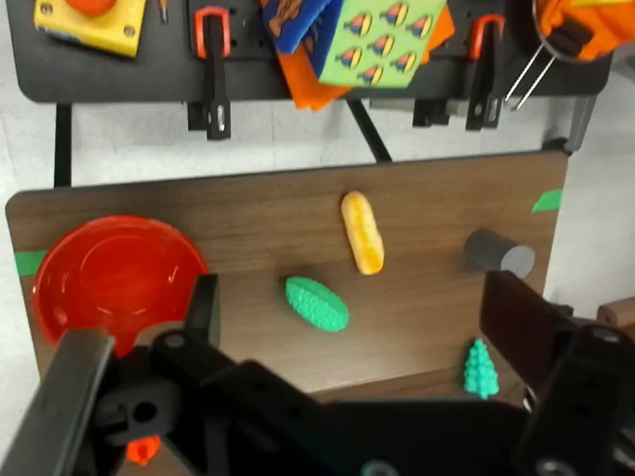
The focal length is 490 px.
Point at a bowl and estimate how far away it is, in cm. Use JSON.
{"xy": [120, 270], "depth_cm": 49.0}
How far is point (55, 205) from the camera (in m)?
0.455
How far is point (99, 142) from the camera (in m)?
1.084
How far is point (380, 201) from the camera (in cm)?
53.4
